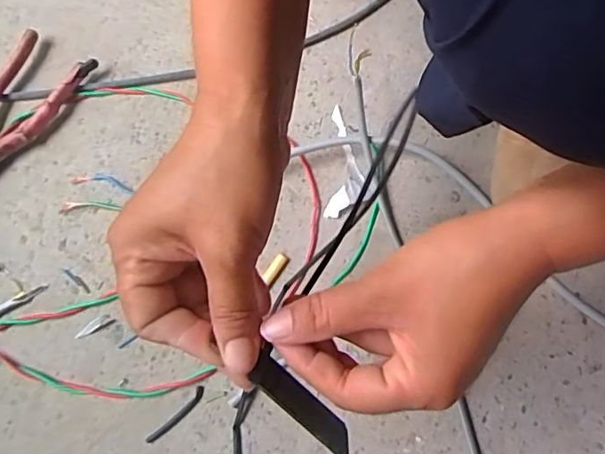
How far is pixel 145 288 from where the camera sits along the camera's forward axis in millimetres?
266

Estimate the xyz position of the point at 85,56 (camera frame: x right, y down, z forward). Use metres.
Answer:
(-0.209, -0.168, 0.564)

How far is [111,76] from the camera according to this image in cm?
55.2

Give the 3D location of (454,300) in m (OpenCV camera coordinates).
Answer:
(0.065, 0.031, 0.232)

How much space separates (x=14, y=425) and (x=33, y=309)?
0.291 feet

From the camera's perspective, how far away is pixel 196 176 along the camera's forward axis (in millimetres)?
249

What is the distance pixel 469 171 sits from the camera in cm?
46.4

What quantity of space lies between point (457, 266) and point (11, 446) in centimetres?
39.7

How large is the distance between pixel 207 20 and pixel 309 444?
0.31 metres

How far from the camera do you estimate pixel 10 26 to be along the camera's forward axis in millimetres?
589

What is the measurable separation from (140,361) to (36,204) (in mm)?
175

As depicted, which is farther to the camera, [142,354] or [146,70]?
[146,70]

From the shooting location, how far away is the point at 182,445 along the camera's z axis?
1.447ft

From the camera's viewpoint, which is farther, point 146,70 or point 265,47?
point 146,70

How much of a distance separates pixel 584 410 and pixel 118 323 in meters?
0.37

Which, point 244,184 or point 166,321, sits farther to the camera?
point 166,321

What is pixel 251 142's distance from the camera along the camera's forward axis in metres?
0.25

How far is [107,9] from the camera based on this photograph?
577mm

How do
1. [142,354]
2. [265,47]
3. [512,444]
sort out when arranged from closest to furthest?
[265,47], [512,444], [142,354]

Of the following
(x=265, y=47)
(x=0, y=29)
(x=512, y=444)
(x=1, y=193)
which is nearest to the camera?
(x=265, y=47)

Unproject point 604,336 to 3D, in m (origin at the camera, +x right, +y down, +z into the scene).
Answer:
(0.232, 0.084, 0.404)

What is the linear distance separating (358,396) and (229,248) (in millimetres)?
90

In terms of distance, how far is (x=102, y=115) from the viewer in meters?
0.54
